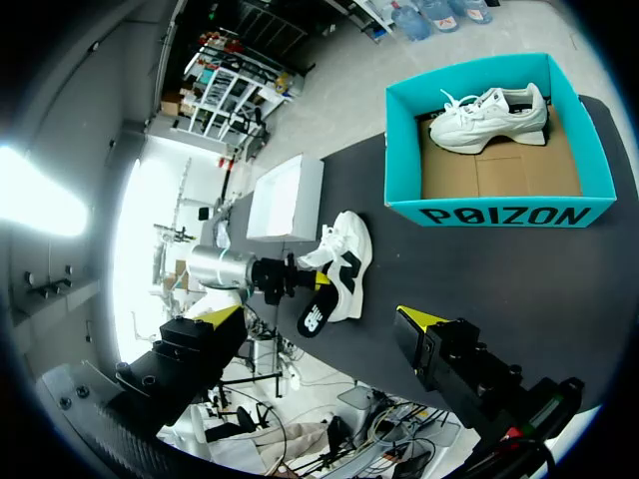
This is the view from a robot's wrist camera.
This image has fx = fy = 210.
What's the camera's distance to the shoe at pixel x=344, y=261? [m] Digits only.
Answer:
0.499
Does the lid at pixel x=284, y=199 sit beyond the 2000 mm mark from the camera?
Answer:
no
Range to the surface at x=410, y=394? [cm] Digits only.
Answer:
35.7
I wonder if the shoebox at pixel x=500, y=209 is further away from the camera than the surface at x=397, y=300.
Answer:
no
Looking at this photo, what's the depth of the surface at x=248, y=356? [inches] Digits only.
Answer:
72.8
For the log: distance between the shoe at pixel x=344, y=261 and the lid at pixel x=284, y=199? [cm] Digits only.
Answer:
51.3
